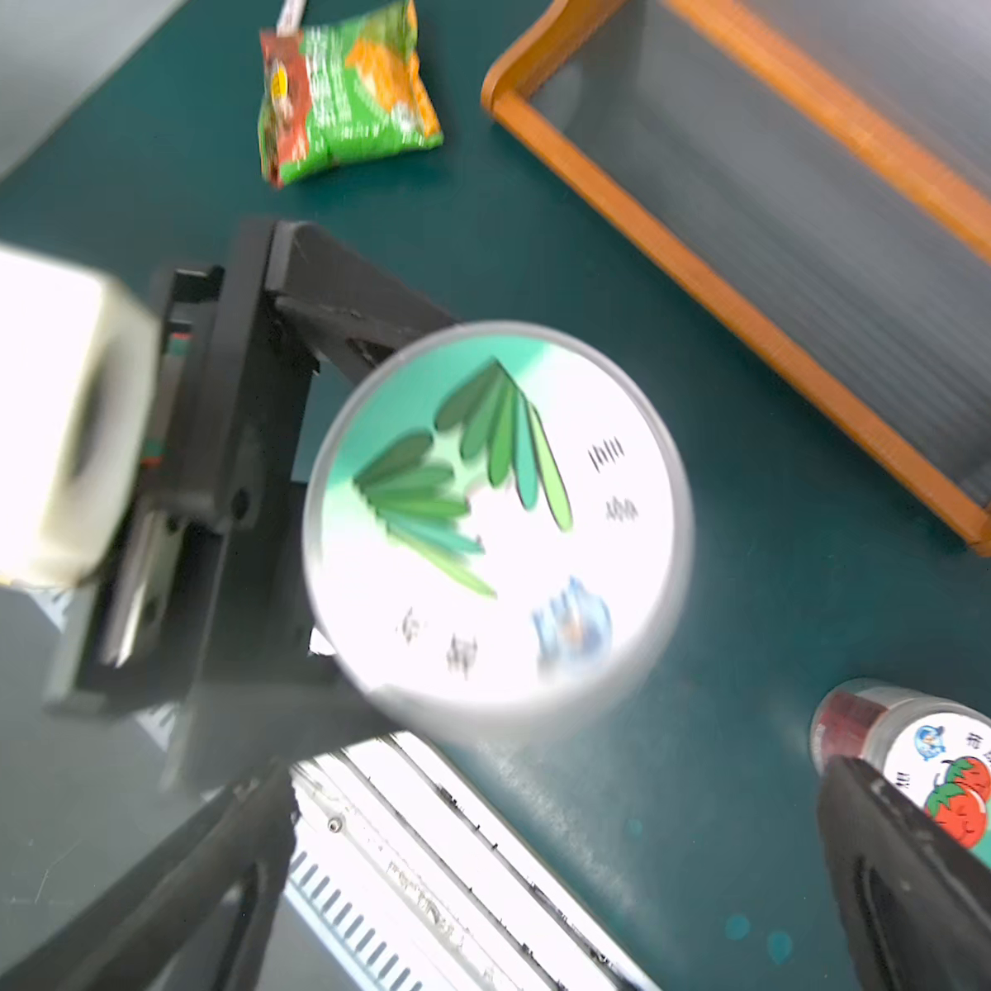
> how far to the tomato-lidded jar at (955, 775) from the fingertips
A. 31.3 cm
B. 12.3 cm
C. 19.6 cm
A
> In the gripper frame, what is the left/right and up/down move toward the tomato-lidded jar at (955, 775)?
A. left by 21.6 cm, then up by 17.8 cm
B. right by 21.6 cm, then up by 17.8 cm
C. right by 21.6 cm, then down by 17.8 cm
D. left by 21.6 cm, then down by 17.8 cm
C
